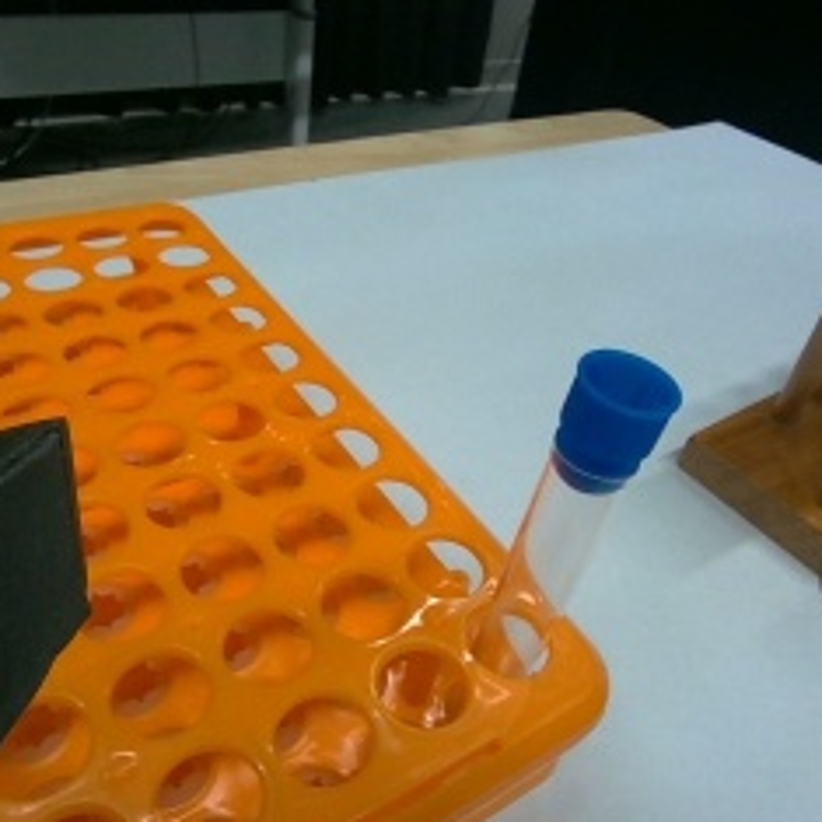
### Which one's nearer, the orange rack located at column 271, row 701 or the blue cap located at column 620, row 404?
the blue cap

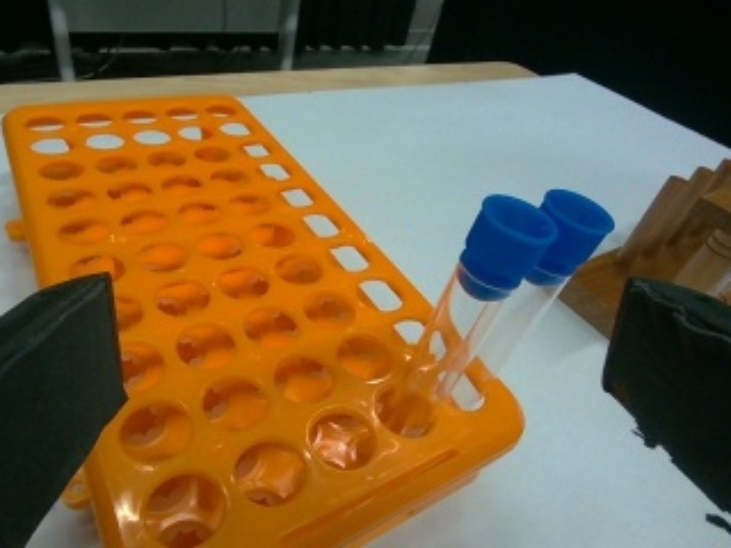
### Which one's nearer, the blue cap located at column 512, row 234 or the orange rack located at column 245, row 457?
the blue cap

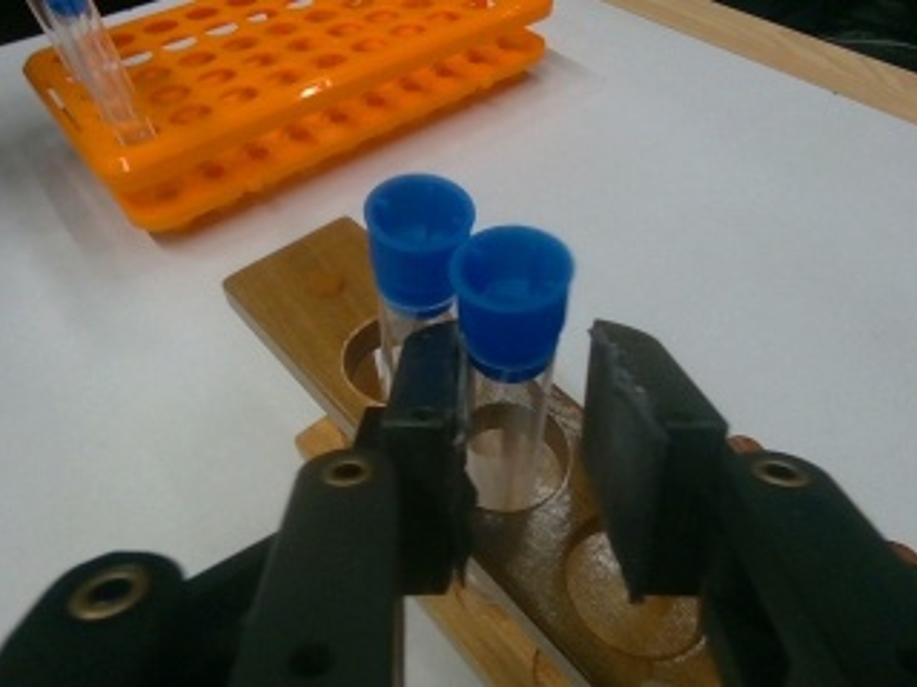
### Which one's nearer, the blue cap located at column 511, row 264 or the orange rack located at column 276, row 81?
the blue cap

